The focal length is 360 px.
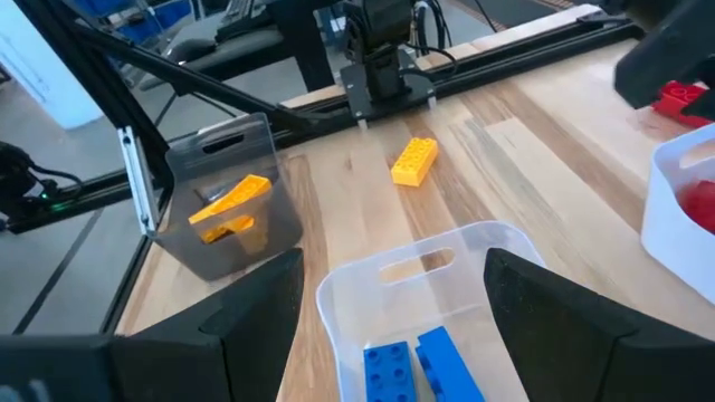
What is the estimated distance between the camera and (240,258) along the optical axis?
369 millimetres

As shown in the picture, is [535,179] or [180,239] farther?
[535,179]

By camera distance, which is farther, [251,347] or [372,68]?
[372,68]

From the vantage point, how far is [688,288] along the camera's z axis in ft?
0.827

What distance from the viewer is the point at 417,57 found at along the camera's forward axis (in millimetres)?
642

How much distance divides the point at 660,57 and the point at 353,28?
38.2 centimetres

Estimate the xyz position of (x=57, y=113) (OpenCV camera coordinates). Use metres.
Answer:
(-2.903, -0.858, 3.409)

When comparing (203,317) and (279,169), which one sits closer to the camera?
(203,317)

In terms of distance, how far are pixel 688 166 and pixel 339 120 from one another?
1.319 ft

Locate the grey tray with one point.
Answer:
[274,218]

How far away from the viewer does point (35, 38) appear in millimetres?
3057

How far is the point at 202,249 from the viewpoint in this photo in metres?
0.348

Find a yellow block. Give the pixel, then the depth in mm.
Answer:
[413, 162], 408 mm

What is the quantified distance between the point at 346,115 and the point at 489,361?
39.2cm

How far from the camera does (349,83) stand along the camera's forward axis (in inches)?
23.92

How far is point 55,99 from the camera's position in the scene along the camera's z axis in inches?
131.14

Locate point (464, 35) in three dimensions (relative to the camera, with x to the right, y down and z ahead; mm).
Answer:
(871, -1416, 3023)

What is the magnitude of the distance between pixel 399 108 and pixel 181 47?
66.3 centimetres

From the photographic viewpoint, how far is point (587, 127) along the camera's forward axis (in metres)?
0.408

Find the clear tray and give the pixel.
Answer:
(492, 237)
